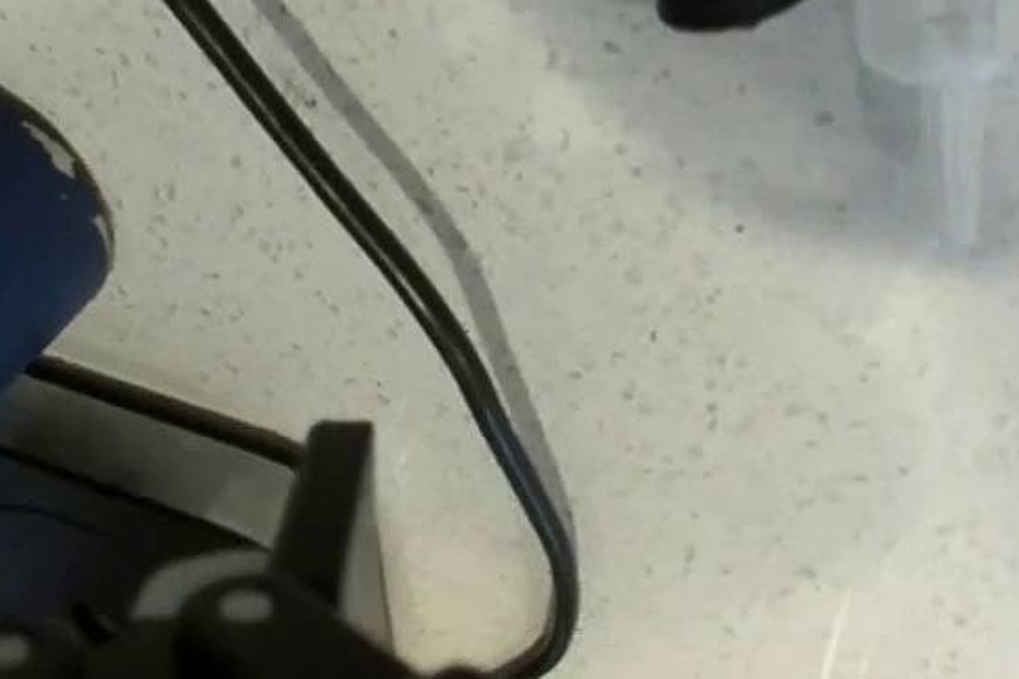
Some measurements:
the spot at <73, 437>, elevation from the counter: 0.018 meters
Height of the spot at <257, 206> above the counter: 0.000 meters
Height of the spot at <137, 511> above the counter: 0.039 meters
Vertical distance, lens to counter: 0.209 meters
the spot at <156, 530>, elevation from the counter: 0.038 meters
